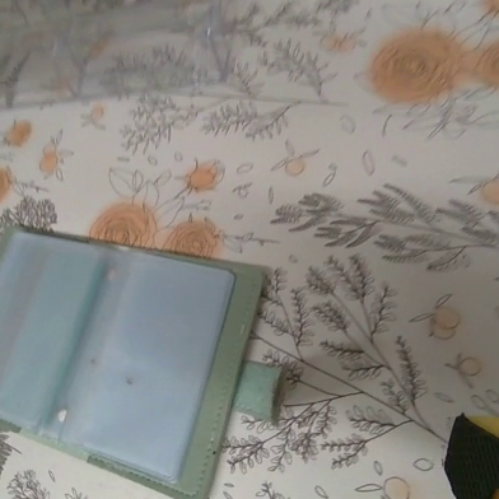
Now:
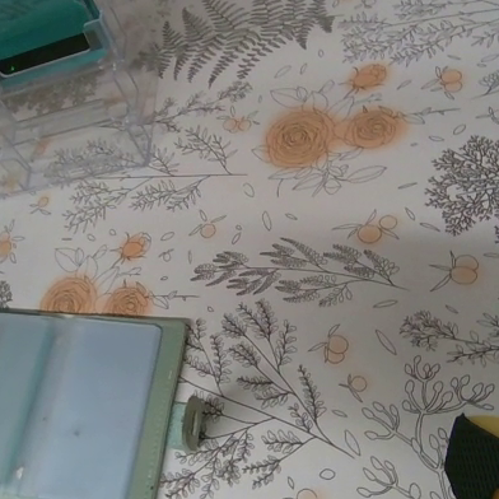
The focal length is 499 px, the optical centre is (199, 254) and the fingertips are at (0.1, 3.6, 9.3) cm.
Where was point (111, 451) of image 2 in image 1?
[169, 406]
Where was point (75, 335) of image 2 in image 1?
[132, 271]
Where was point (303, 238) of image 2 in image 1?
[413, 188]
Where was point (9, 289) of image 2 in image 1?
[54, 210]
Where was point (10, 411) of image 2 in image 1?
[53, 348]
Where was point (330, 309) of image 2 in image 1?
[440, 276]
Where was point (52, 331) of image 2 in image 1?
[105, 264]
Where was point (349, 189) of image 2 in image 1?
[475, 134]
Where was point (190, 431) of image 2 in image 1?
[278, 400]
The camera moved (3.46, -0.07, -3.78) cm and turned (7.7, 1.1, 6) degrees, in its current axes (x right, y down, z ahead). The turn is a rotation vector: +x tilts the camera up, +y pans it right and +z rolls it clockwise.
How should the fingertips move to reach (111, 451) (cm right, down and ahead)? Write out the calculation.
In image 1: (169, 406)
Lens distortion: small
Without the rotation = (169, 406) rotated by (-7.7, -1.1, -6) degrees = (178, 486)
Shift in x = 178 − 111 = 67 px
Pixels from centre = 178 − 199 = -21 px
Depth = (focal length × move right − pixels from centre × move ahead) / shift = (499 × 3.46 − (-21) × (-3.78)) / 67 = (1726.54 − 79.38) / 67 = 1647.16 / 67 = 24.6 cm
Right of the camera = (x − centre x) × depth / focal length = (111 − 199) × 24.6 / 499 = -4.3 cm
Down from the camera = (y − centre y) × depth / focal length = (451 − 254) × 24.6 / 499 = 9.7 cm
From the fingertips = (right, down, depth) − fingertips = (-4.3, 9.7, 24.6) − (0.1, 3.6, 9.3) = (-4.4, 6.1, 15.3) cm
Is that point where the fingertips would close? no
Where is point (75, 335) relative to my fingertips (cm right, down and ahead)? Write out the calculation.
In image 1: (132, 271)
Lens distortion: small
Without the rotation = (132, 271) rotated by (-7.7, -1.1, -6) degrees = (127, 346)
Shift in x = 127 − 75 = 52 px
Pixels from centre = 127 − 199 = -72 px
Depth = (focal length × move right − pixels from centre × move ahead) / shift = (499 × 3.46 − (-72) × (-3.78)) / 52 = (1726.54 − 272.16) / 52 = 1454.38 / 52 = 28.0 cm
Right of the camera = (x − centre x) × depth / focal length = (75 − 199) × 28.0 / 499 = -7.0 cm
Down from the camera = (y − centre y) × depth / focal length = (335 − 254) × 28.0 / 499 = 4.5 cm
From the fingertips = (right, down, depth) − fingertips = (-7.0, 4.5, 28.0) − (0.1, 3.6, 9.3) = (-7.1, 0.9, 18.7) cm
Is that point where the fingertips would close? no
